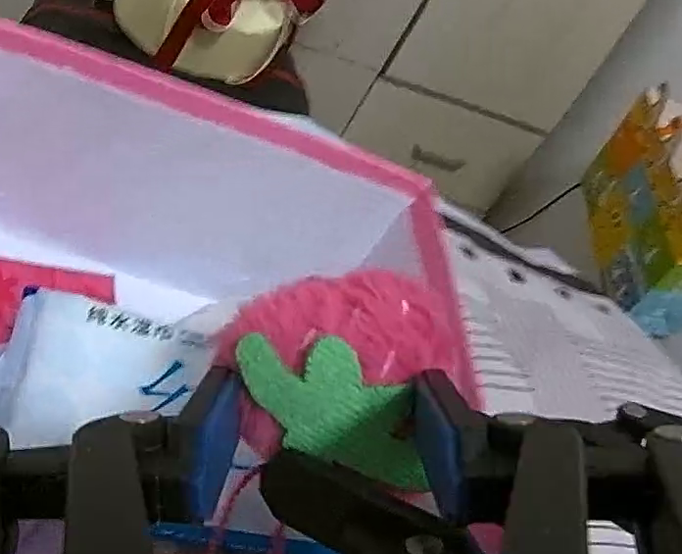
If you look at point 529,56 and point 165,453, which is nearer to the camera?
point 165,453

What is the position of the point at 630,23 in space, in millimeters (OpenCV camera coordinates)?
(476, -405, 1078)

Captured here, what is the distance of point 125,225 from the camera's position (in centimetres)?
32.2

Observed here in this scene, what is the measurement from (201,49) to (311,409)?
646 mm

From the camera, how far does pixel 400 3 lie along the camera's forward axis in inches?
38.68

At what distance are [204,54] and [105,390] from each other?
598mm

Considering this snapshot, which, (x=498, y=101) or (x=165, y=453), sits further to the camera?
(x=498, y=101)

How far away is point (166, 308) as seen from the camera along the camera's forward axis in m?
0.34

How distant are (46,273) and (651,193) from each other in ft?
2.47

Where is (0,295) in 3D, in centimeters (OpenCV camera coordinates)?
(-14.8, 1.0, 29.6)

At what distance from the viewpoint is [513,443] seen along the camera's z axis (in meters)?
0.11

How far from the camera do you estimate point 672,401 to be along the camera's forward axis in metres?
0.55

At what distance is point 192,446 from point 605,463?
0.204 ft

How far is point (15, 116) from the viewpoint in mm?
277

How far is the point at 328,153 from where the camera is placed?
0.992 feet

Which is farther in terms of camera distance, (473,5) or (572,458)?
(473,5)

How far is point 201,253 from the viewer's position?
1.106 feet

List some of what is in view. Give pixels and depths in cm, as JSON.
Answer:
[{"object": "fluffy pink strawberry plush", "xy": [353, 316], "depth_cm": 16.5}, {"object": "tissue pack", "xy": [98, 355], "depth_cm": 20.9}, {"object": "open pink box", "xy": [194, 105], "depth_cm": 28.2}]
